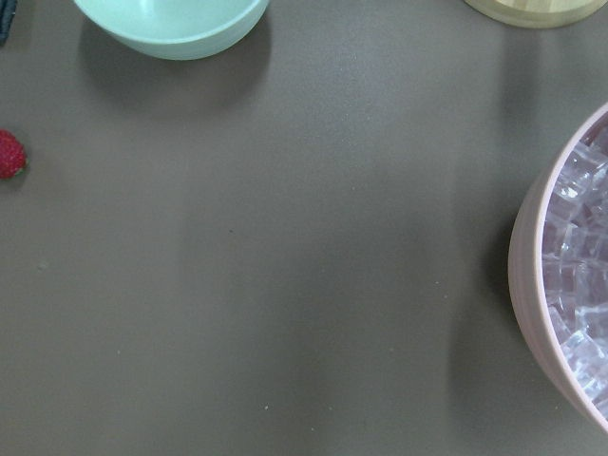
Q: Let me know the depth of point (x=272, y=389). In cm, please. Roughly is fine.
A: Roughly 28 cm.
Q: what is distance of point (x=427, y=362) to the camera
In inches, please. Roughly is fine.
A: Roughly 11 in.
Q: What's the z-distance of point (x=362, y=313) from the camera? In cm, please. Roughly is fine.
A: Roughly 29 cm.
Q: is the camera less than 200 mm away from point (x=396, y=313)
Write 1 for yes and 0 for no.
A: 0
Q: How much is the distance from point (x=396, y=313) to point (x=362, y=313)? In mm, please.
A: Roughly 22 mm.
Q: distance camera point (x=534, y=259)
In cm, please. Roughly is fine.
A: Roughly 20 cm.
